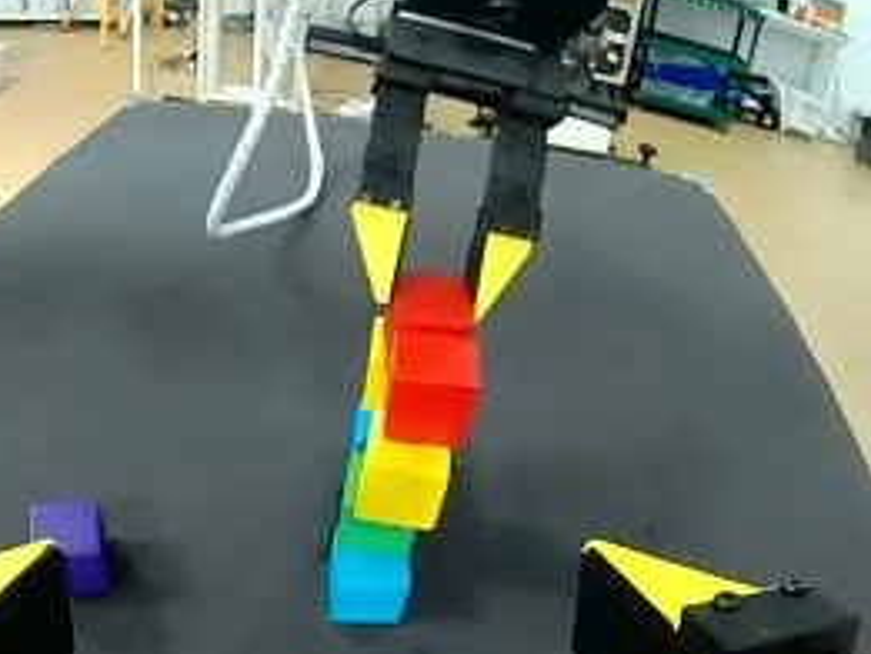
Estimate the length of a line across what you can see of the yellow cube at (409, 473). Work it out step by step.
Physical size ≈ 3.2 cm
Endpoints: (362, 463), (450, 482)
Apparent size = √((450 − 362)² + (482 − 463)²) = 90 px
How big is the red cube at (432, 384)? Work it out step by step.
Physical size ≈ 4.0 cm
Endpoints: (432, 332), (432, 445)
Apparent size = 445 − 332 = 113 px
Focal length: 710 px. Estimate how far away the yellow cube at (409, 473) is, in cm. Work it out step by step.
Distance = focal length × physical size ÷ apparent size = 710 × 3.2 ÷ 90 = 25.2 cm
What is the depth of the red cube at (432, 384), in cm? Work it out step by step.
Distance = focal length × physical size ÷ apparent size = 710 × 4.0 ÷ 113 = 25.1 cm
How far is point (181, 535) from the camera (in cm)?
31.0
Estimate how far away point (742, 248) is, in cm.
61.5
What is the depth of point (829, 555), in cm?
31.2
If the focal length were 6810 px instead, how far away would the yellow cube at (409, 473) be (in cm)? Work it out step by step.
Distance = focal length × physical size ÷ apparent size = 6810 × 3.2 ÷ 90 = 242.1 cm
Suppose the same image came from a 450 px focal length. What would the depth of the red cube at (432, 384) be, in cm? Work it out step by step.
Distance = focal length × physical size ÷ apparent size = 450 × 4.0 ÷ 113 = 15.9 cm
